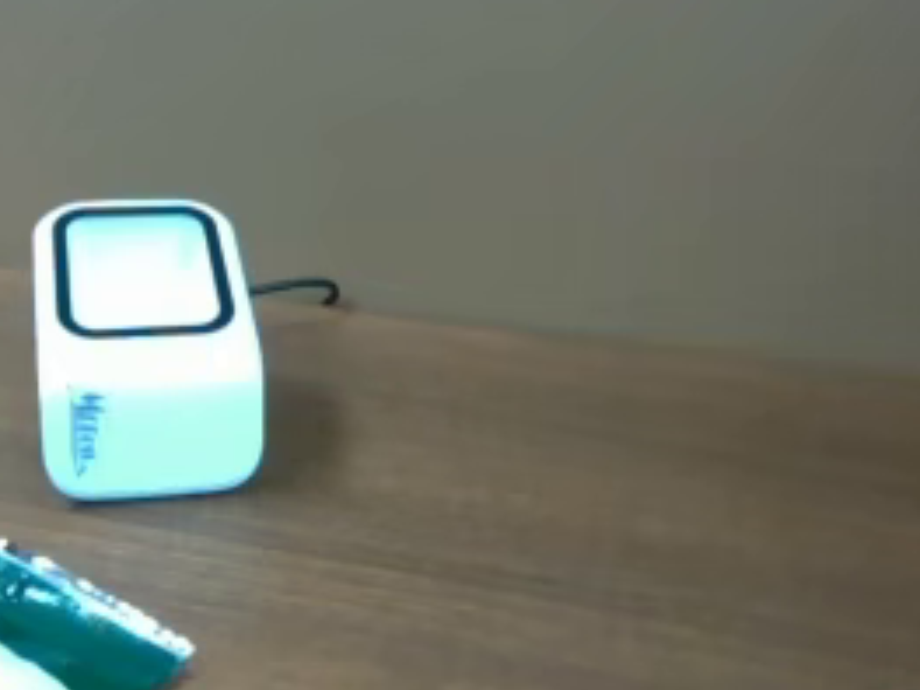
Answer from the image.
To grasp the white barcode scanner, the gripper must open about 8.7 cm.
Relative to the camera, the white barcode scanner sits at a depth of 44.6 cm.
